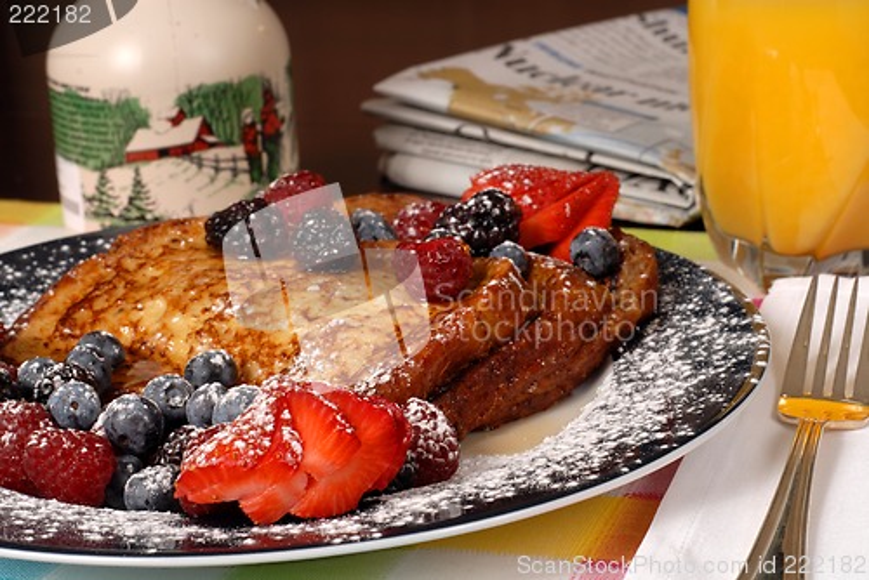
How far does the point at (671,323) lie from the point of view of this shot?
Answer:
0.659 meters
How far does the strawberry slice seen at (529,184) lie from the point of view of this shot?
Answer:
0.699 meters
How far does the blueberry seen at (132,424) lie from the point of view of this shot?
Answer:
0.576 meters
